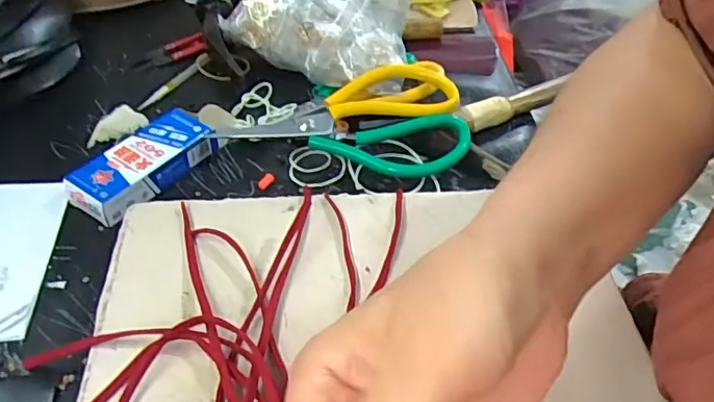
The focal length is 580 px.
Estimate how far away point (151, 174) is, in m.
0.409
